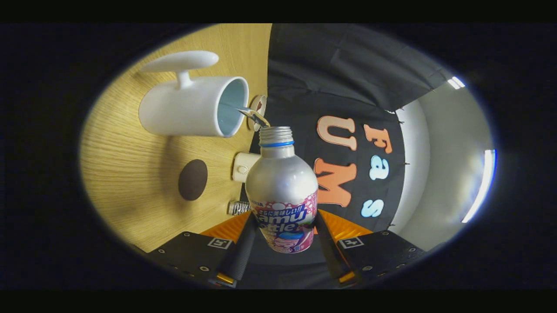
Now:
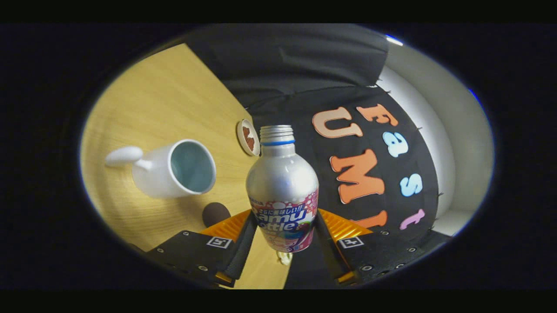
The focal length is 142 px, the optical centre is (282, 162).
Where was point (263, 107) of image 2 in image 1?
[282, 92]
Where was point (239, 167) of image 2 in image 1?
[236, 135]
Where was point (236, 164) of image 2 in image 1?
[236, 132]
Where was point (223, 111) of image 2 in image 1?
[250, 80]
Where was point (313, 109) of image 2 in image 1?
[324, 111]
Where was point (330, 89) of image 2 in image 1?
[349, 100]
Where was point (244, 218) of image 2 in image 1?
on the gripper
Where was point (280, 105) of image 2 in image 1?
[298, 94]
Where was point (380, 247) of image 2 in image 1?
on the gripper
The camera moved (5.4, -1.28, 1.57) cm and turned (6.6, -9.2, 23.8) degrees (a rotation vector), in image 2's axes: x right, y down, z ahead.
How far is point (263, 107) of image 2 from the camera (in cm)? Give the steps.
Match in image 1: (282, 92)
Lens distortion: too large to triangulate
Depth by eye: about 86.1 cm
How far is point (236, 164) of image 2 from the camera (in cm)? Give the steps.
Match in image 1: (236, 132)
Lens distortion: too large to triangulate
Depth by eye: about 51.2 cm
